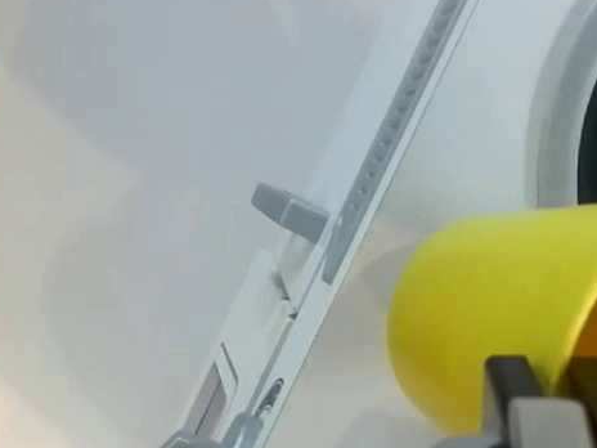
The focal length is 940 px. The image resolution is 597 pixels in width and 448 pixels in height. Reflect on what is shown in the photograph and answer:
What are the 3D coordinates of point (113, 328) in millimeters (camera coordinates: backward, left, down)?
(-683, 131, 76)

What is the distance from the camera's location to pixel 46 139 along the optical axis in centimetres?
67.4

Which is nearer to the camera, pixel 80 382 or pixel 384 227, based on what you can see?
pixel 384 227

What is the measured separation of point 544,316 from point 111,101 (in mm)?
542

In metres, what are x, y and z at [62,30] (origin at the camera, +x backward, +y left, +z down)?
(-0.670, 0.159, -0.131)

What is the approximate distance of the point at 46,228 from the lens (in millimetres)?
678

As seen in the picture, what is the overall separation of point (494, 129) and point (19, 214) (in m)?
0.485

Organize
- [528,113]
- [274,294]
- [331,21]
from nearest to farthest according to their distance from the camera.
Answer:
[528,113]
[274,294]
[331,21]

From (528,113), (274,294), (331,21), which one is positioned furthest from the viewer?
(331,21)

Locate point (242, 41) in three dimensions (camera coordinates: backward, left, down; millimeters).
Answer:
(-670, 38, -125)

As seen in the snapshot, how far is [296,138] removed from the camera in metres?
0.675

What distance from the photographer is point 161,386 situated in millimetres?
686

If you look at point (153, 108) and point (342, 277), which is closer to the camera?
point (342, 277)

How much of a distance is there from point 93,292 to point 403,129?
1.472 ft

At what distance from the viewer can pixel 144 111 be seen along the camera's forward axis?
0.673m

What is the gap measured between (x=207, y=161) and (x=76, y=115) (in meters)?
0.094

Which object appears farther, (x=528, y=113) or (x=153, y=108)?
(x=153, y=108)

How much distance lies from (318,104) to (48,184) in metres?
0.196

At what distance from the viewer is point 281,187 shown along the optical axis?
26.67 inches

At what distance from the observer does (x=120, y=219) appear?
678 millimetres

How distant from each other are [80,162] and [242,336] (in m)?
0.257

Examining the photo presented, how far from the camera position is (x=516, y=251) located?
19.4cm

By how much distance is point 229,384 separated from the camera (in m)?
0.441
